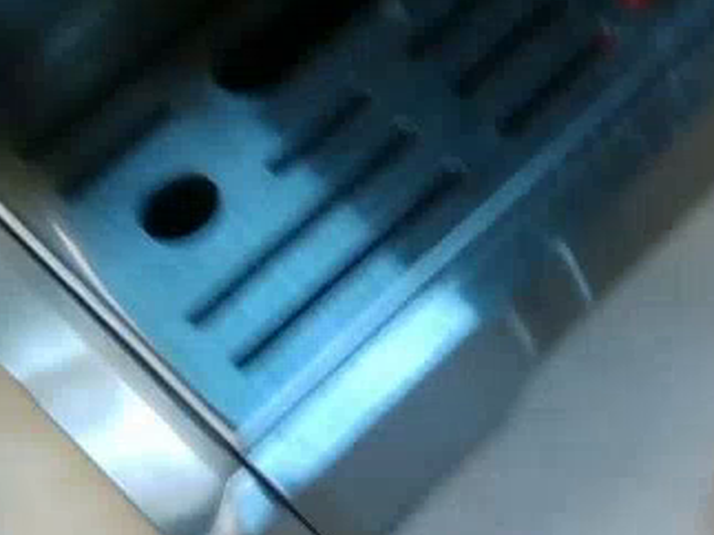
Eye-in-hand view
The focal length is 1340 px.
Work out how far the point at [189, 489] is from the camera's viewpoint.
approximately 11.0 inches
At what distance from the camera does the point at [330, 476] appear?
approximately 11.1 inches
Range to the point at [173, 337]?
approximately 11.6 inches
